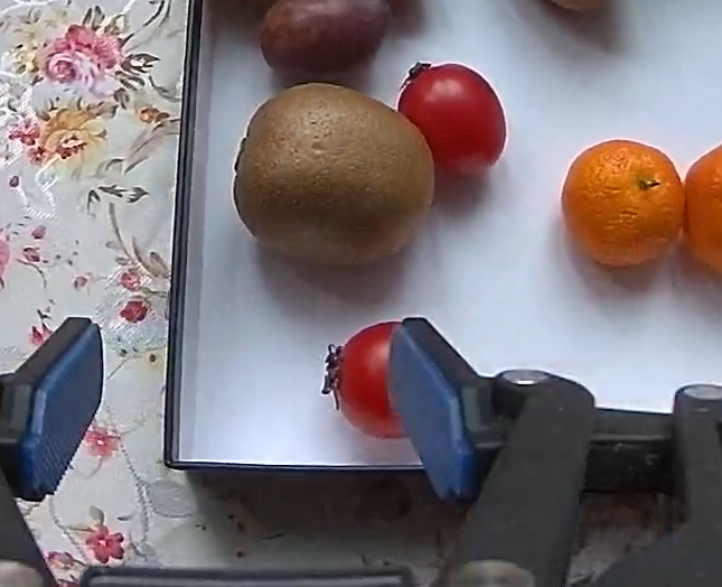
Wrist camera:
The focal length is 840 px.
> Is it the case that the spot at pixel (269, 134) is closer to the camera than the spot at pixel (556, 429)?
No
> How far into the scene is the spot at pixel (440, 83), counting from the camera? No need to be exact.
25 cm
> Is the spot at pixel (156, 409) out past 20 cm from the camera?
Yes
